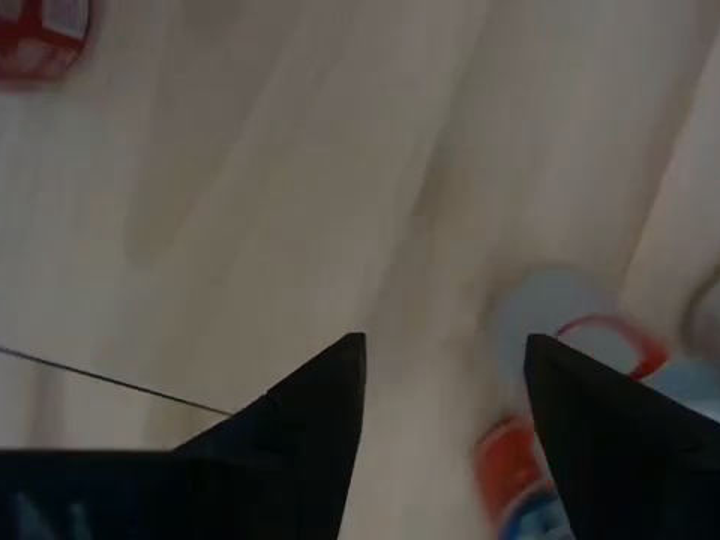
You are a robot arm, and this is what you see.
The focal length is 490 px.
how about the point at (78, 264), is it farther than 50 cm from the camera
[A] Yes
[B] No
[B]
Given 10 cm, is the point at (585, 320) nearer the camera than that?
[A] No
[B] Yes
[A]
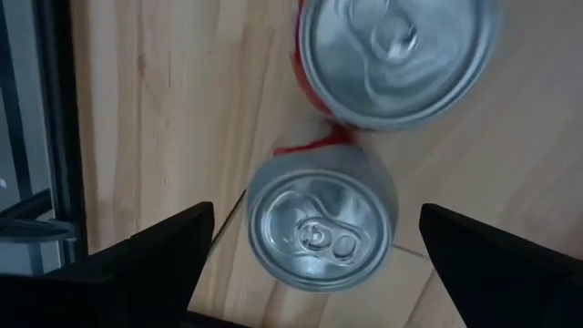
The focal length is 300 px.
how about the point at (269, 285), is it farther than 21 cm from the camera
[A] No
[B] Yes
[B]
Given 60 cm, is the point at (10, 218) nearer the camera than that?
[A] No
[B] Yes
[B]
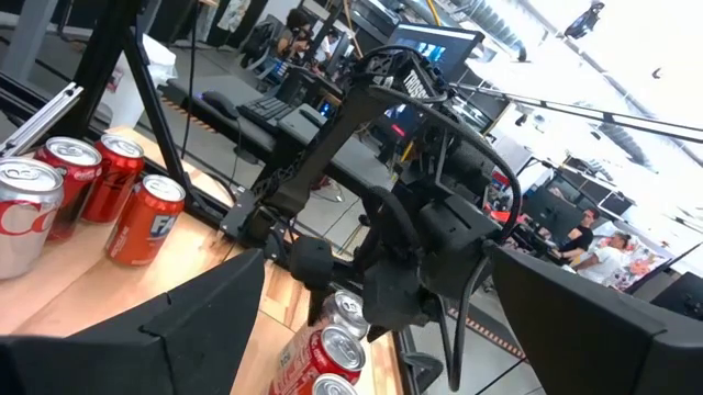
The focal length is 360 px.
how about the point at (168, 76), is it farther than 100 cm from the camera
[A] Yes
[B] No
[A]
Given 90 cm, is the point at (344, 306) nearer the camera than that?
[A] Yes
[B] No
[A]
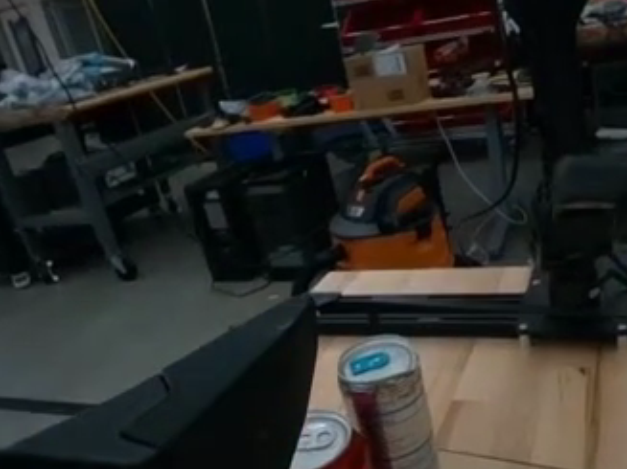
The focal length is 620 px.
how about the point at (68, 123), is it farther than 650 cm from the camera
[A] No
[B] Yes
[A]
Given 560 cm, is the point at (217, 328) nearer the camera than that?
[A] No
[B] Yes
[B]
